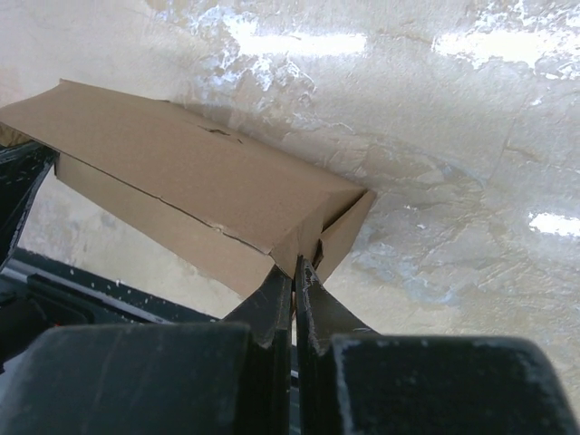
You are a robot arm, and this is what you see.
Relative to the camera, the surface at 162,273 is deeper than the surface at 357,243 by 10.2cm.
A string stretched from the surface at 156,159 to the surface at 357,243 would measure 14.8cm.
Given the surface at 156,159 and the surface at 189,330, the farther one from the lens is the surface at 156,159.
